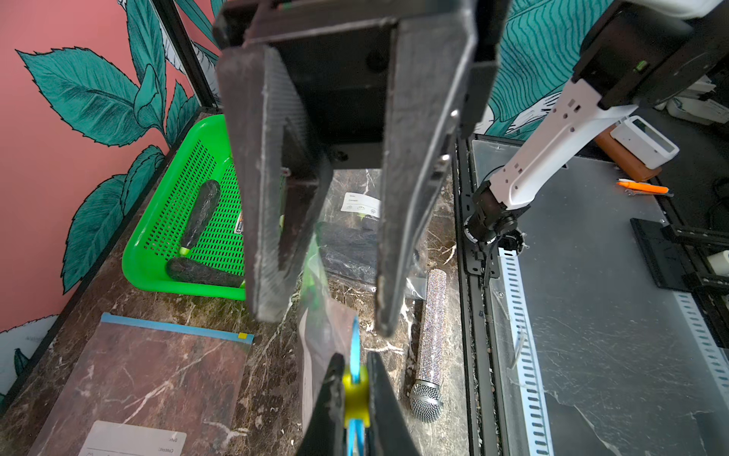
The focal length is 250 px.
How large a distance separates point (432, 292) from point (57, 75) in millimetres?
741

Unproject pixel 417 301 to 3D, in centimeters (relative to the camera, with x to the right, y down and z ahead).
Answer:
(11.7, 14.8, 50.3)

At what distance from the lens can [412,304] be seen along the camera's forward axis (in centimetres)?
50.0

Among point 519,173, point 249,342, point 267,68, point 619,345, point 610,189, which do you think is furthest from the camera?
point 610,189

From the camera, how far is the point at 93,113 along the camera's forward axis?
49.3 cm

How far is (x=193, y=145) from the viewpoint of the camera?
550 mm

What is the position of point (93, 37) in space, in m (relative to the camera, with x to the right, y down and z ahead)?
(-0.491, -0.320, 0.472)

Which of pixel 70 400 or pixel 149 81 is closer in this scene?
pixel 70 400

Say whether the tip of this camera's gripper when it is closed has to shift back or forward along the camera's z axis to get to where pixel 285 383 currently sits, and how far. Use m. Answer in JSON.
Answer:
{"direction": "forward", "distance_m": 0.329}

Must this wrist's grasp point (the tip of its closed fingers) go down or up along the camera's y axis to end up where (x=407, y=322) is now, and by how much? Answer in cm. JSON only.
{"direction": "down", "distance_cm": 12.9}

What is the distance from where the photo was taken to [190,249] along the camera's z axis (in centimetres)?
51.2

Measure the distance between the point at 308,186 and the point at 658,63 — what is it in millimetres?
335

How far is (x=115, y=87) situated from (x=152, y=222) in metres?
0.30

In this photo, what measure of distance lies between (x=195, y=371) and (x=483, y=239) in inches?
22.51

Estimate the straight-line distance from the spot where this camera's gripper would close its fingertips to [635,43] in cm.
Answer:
36.1

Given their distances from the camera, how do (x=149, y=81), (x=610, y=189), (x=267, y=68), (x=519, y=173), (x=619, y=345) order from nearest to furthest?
(x=267, y=68)
(x=519, y=173)
(x=619, y=345)
(x=149, y=81)
(x=610, y=189)

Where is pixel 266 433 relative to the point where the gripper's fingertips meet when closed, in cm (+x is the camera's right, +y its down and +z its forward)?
(-14.0, 25.5, 29.7)

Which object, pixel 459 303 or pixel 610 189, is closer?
pixel 459 303

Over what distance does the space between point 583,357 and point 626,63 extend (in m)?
0.47

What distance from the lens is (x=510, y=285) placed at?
52.6 centimetres

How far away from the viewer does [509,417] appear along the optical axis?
417 mm

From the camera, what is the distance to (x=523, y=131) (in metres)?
0.73

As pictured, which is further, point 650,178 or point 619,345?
point 650,178

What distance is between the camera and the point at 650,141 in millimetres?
658

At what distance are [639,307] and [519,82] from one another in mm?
525

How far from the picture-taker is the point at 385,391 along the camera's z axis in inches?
2.89

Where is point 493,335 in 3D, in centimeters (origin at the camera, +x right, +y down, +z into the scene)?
(25.6, 20.2, 47.9)
